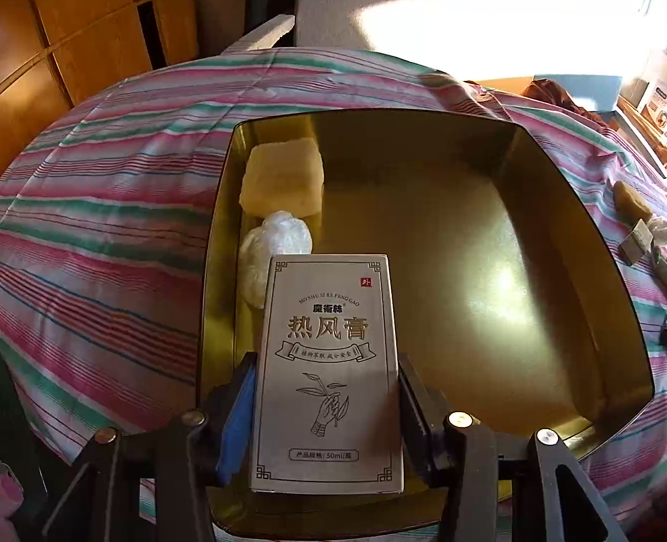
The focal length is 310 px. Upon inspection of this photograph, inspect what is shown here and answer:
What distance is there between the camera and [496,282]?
209 millimetres

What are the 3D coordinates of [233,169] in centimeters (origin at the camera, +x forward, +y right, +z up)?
(20.6, -7.2, 7.4)

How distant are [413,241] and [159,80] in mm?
509

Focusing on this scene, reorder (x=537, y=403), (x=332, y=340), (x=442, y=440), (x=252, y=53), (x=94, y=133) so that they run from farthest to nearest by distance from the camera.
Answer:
1. (x=252, y=53)
2. (x=94, y=133)
3. (x=537, y=403)
4. (x=332, y=340)
5. (x=442, y=440)

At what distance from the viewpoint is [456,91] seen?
1.135 ft

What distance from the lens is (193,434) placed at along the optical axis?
0.065 meters

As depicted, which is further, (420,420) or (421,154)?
(421,154)

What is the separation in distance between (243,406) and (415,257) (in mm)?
166

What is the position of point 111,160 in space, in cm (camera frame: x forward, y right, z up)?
(28.9, -27.4, 14.0)

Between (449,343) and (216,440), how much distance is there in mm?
158

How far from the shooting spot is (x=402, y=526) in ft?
0.283

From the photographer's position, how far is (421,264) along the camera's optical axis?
215 millimetres

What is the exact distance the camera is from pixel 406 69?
392 millimetres

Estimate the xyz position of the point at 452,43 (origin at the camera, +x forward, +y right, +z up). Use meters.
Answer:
(0.679, 0.359, 0.679)

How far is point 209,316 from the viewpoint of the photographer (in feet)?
0.458

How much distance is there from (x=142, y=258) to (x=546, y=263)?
33.9cm

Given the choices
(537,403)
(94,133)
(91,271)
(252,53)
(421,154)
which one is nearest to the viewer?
(537,403)

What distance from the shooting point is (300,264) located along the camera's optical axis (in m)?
0.129

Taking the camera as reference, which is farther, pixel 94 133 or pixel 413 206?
pixel 94 133

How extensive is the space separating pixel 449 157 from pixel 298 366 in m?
0.261

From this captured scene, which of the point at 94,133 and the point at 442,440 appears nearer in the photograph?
the point at 442,440

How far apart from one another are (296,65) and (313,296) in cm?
41.1

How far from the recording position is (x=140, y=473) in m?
0.057
